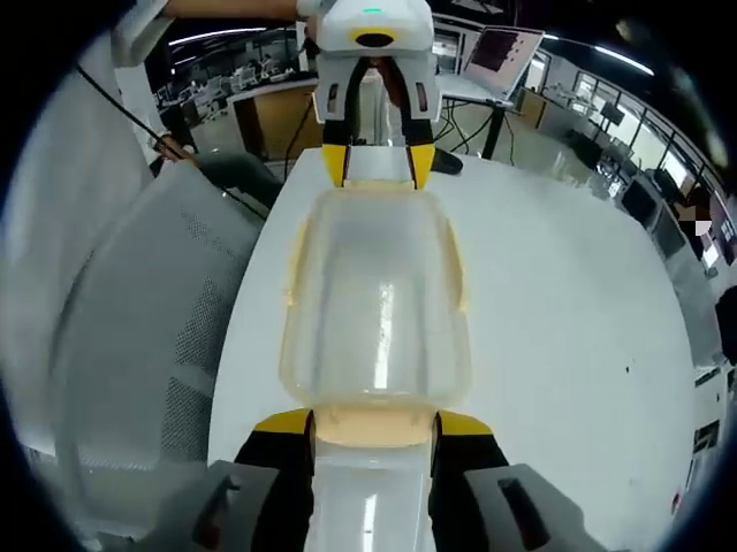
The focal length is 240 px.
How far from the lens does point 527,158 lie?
7.059 ft

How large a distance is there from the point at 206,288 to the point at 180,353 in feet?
0.298

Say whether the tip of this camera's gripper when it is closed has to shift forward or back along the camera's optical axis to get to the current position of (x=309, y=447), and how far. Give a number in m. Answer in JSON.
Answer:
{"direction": "back", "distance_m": 0.048}

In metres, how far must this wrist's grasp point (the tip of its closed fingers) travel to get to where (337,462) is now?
0.125

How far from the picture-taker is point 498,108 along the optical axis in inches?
14.50

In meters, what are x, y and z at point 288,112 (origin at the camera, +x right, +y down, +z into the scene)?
(-0.584, -1.308, 1.302)

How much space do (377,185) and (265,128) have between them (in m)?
1.872

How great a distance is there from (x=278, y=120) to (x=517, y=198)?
1.757 m

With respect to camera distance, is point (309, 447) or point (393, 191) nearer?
point (309, 447)

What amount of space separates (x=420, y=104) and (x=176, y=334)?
336 millimetres

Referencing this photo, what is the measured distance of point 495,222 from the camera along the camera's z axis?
0.346 metres

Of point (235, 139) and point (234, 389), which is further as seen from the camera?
point (235, 139)

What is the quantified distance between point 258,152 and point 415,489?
7.198 ft

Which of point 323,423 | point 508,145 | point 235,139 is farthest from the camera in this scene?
point 508,145

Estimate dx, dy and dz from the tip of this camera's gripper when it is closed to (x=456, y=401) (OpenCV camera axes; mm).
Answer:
(75, 52, 86)

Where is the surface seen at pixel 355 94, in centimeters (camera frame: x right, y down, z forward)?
(-1.3, -17.3, 15.7)

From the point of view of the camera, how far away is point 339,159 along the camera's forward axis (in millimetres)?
188

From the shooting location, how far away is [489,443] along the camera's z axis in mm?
70

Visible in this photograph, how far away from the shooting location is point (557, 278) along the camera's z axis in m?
0.294

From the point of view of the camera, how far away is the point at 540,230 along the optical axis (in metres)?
0.345

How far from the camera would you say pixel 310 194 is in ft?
1.219

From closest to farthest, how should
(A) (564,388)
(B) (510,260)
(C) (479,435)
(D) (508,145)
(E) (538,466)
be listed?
(C) (479,435), (E) (538,466), (A) (564,388), (B) (510,260), (D) (508,145)

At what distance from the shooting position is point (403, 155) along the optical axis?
0.444 m

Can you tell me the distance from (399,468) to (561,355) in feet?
0.792

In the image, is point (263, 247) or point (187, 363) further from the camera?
point (263, 247)

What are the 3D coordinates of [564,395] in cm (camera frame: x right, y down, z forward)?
(24.2, 12.6, 20.8)

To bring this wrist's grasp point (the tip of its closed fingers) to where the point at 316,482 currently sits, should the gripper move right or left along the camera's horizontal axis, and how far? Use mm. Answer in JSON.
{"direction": "left", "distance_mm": 62}
